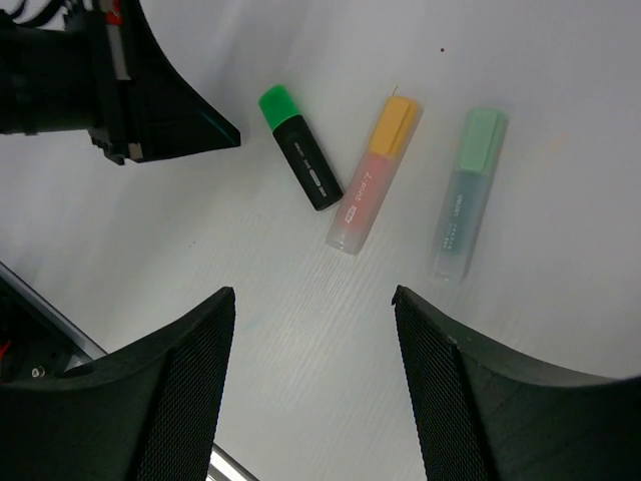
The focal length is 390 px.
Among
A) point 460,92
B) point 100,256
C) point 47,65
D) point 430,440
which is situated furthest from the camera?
point 100,256

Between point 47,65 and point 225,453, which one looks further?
point 225,453

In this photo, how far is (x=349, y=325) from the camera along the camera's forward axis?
28.1 centimetres

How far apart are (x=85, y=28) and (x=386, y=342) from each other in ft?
0.857

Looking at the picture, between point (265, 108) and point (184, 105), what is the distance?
0.065 metres

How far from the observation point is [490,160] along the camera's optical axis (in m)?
0.251

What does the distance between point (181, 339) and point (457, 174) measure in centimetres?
21.5

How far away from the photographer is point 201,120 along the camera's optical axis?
28.6 cm

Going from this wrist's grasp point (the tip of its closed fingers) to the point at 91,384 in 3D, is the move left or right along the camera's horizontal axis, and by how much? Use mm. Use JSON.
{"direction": "left", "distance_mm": 34}

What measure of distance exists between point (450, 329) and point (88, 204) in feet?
1.270

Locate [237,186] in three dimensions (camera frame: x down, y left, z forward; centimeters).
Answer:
(-4.6, 6.7, 32.6)

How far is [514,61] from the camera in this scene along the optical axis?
0.265 metres

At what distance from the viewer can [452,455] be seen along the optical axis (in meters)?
0.089

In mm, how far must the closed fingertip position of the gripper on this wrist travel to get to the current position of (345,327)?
140

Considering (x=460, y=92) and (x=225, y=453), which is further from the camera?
(x=225, y=453)

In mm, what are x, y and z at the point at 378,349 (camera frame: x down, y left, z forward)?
(75, -41, 272)

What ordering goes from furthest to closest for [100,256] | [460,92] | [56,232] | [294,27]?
[56,232], [100,256], [294,27], [460,92]

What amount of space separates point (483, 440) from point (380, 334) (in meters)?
0.203

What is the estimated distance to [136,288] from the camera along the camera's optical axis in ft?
1.148

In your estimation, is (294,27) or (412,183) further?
(294,27)

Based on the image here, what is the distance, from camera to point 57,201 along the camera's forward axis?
1.304 feet

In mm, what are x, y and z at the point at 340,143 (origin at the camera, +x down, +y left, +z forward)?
(-75, -16, 300)

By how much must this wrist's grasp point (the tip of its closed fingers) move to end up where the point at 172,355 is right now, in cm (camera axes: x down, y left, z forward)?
(0.4, 3.1, -6.2)

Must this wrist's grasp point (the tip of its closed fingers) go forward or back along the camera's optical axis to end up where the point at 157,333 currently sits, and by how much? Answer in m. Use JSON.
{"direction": "back", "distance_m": 0.047}

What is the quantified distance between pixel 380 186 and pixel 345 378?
138 mm

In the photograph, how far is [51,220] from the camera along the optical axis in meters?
0.397

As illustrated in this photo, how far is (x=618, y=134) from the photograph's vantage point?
0.239 meters
